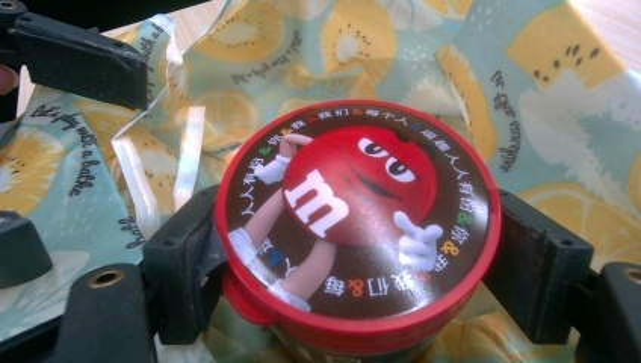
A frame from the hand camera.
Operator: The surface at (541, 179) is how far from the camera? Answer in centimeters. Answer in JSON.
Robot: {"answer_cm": 9.9}
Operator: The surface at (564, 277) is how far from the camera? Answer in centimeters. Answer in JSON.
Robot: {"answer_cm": 6.2}
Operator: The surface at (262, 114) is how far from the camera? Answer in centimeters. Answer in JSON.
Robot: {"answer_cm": 18.7}
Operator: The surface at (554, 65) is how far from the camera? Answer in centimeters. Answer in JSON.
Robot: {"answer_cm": 7.5}
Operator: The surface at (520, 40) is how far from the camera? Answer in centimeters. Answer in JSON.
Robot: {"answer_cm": 8.2}
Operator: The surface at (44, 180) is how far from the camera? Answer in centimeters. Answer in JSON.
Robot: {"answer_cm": 9.9}
